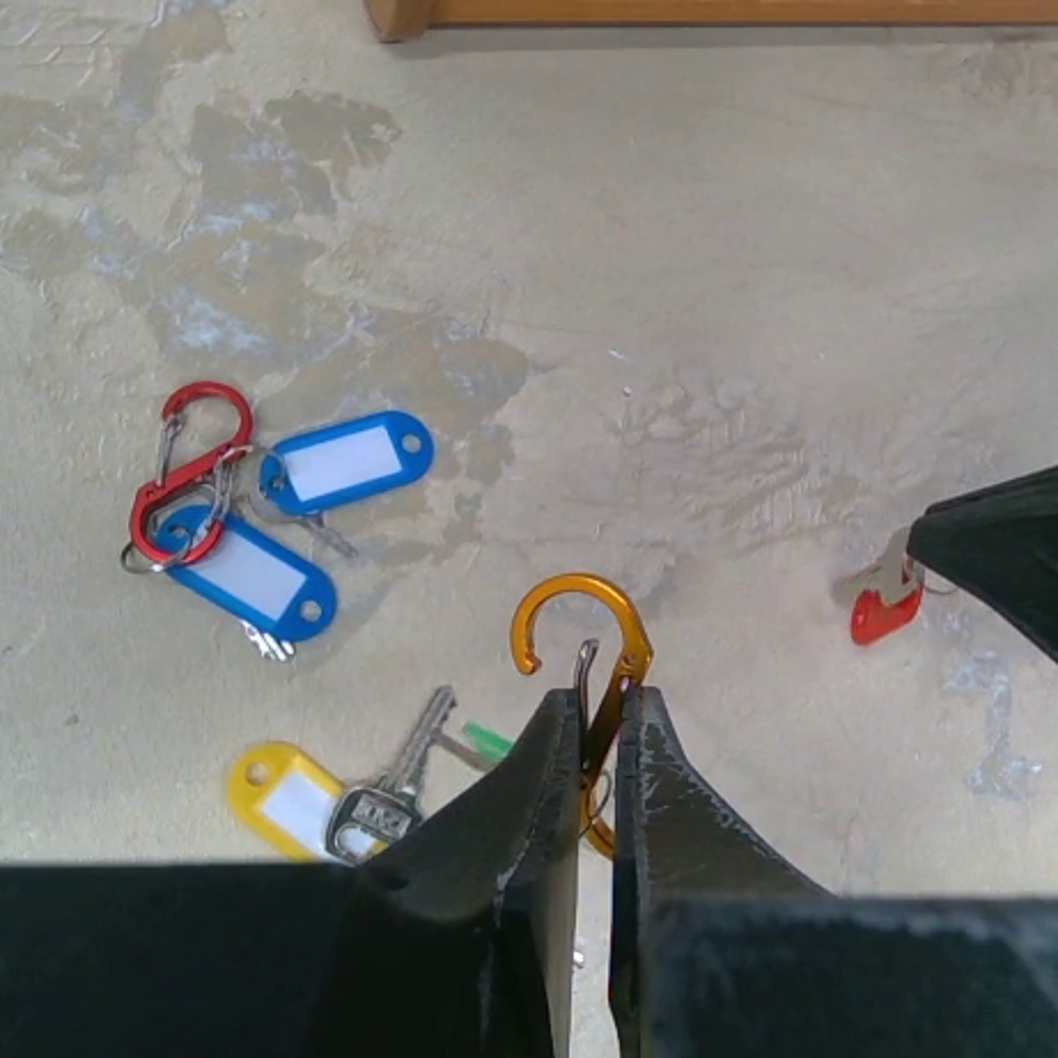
Prompt: Moving your eyes downward from the top of the picture, which do you hit first: the yellow tag at pixel column 285, row 792 or the red carabiner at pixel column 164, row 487?
Response: the red carabiner

Prompt: Hit the red carabiner from its left side, as seen in the image: would it move toward the picture's middle?
Response: yes

Prompt: One statement says the yellow tag at pixel column 285, row 792 is right of the image centre; another says it is left. Which should be accepted, the second or the first?
Response: the second

Prompt: Suppose the robot wants the yellow tag at pixel column 285, row 792 dead centre in its view. Should it rotate the camera left or right?
Response: left

Prompt: Which side edge of the image, left or right, would the red carabiner reach if pushed sideways along the longest route out?
Response: right

